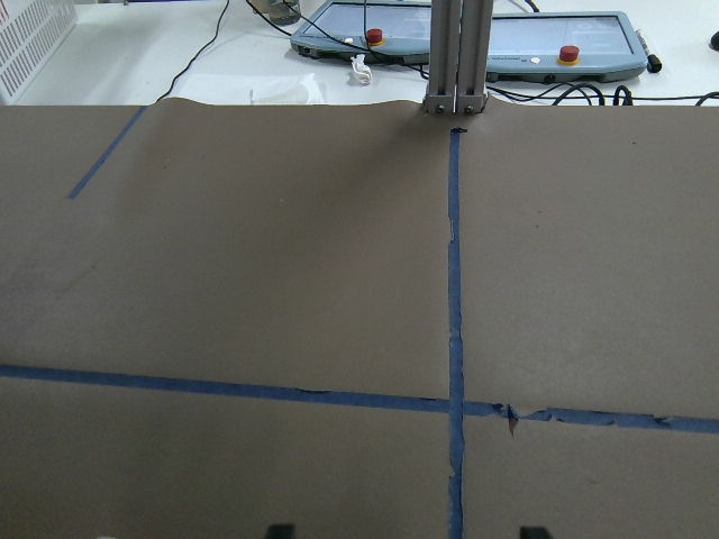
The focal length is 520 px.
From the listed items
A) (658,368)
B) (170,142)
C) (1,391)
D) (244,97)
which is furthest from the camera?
(244,97)

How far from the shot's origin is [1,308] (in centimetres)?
44.5

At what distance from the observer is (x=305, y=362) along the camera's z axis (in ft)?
1.261

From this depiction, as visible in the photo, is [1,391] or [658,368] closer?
[658,368]

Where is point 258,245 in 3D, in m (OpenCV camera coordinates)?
(-0.094, -0.021, 0.478)

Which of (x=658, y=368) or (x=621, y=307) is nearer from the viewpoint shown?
(x=658, y=368)

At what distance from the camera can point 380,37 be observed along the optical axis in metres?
0.922

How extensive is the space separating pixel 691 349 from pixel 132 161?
572 mm

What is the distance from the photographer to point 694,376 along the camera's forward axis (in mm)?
354

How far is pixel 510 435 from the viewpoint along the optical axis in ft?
1.098

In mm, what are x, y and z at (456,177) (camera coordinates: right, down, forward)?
(97, -91, 527)

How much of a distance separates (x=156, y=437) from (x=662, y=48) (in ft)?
3.311

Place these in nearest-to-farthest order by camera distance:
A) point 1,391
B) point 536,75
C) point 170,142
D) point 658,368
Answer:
1. point 658,368
2. point 1,391
3. point 170,142
4. point 536,75

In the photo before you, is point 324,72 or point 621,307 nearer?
point 621,307

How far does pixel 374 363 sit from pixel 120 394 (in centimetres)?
18.5

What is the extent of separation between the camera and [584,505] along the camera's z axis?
302mm

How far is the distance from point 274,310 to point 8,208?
34.0 cm

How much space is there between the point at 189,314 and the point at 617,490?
32.9 cm

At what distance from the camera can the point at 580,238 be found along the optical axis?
455 millimetres

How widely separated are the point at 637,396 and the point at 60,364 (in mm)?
419

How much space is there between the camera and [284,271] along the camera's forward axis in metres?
0.453

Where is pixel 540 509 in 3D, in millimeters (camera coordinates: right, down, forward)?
(105, 141, 302)

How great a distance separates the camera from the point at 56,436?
356mm
